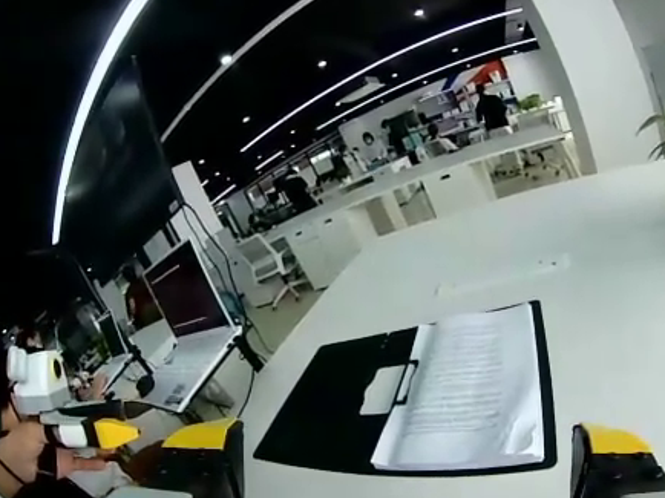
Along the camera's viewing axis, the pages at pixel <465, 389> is 378 millimeters out.
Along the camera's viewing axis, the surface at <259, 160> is 5874 millimeters out.
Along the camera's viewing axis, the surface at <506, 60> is 5186 millimeters out.
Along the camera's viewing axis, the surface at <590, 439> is 87 millimeters out.
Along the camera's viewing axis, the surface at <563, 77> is 1945 millimeters out.
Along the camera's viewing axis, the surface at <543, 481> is 205 millimeters out.
